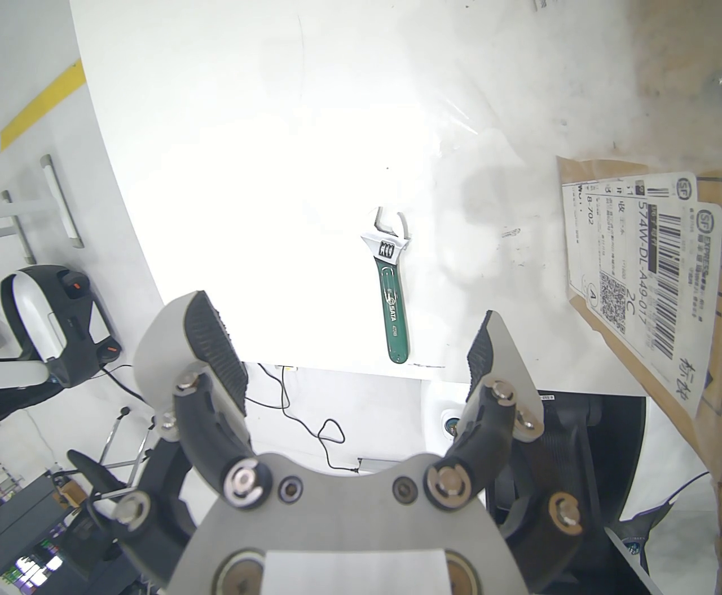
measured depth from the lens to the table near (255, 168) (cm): 25.2
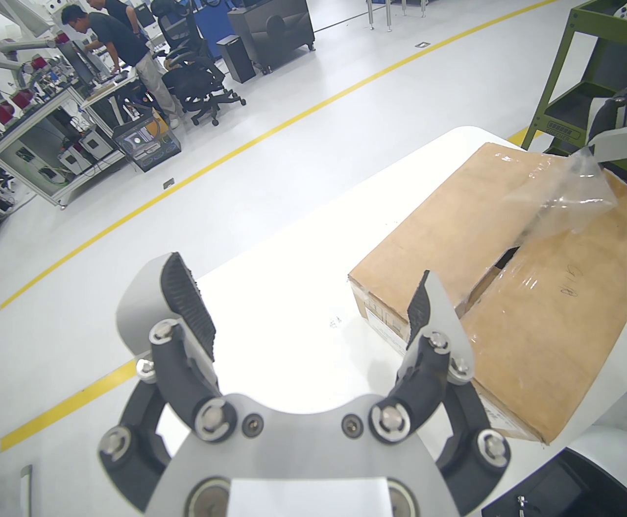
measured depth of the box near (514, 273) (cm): 23.8
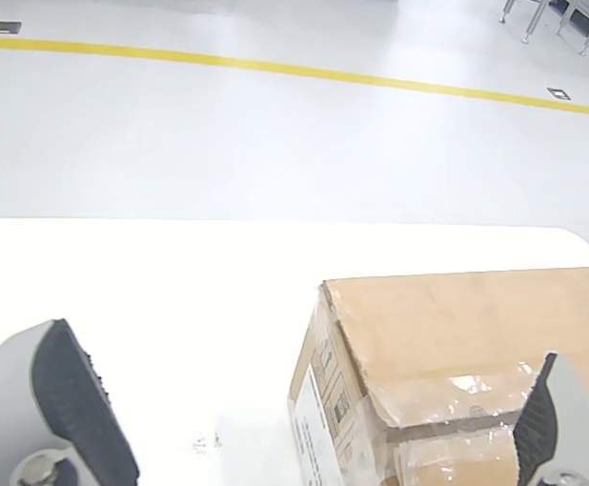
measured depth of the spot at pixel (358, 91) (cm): 232.7
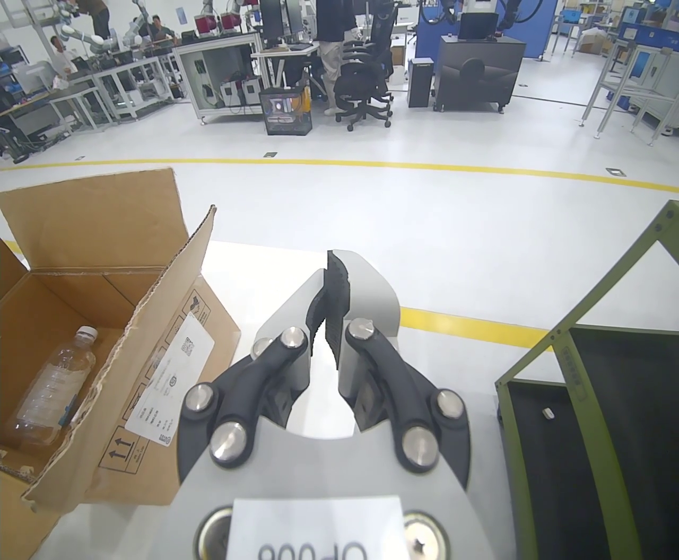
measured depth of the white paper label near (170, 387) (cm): 27.2
